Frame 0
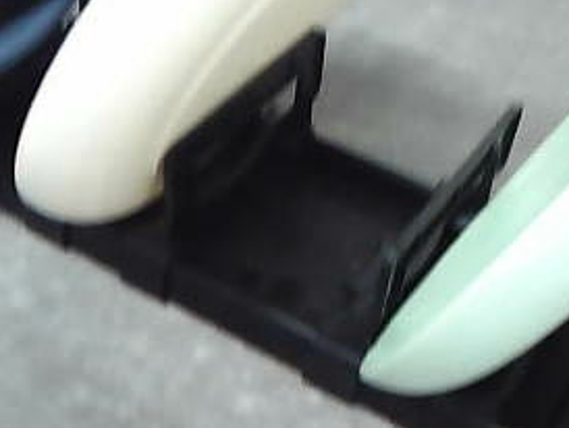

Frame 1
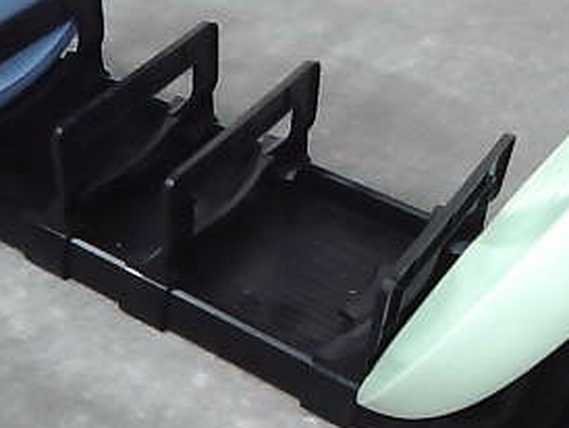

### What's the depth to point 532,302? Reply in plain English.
The range from the camera to point 532,302 is 23.0 cm.

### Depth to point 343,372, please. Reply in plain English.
Seen from the camera, point 343,372 lies at a depth of 34.6 cm.

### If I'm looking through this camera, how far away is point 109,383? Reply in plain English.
The estimated depth of point 109,383 from the camera is 36.8 cm.

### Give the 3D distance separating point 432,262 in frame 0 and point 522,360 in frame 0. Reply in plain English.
The distance from point 432,262 in frame 0 to point 522,360 in frame 0 is 8.6 cm.

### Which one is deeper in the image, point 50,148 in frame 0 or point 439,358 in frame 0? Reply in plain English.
Comparing point 50,148 in frame 0 and point 439,358 in frame 0, the more distant object is point 50,148 in frame 0.

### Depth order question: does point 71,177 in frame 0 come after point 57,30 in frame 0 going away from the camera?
Nope.

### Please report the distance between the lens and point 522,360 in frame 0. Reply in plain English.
Seen from the camera, point 522,360 in frame 0 lies at a depth of 29.8 cm.

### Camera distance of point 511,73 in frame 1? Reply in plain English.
The image puts point 511,73 in frame 1 at a depth of 54.8 cm.

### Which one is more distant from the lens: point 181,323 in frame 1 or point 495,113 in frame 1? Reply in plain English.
Of point 181,323 in frame 1 and point 495,113 in frame 1, the one farther from the camera is point 495,113 in frame 1.

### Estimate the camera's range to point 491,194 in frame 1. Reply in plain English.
The camera's distance to point 491,194 in frame 1 comes out to 39.3 cm.

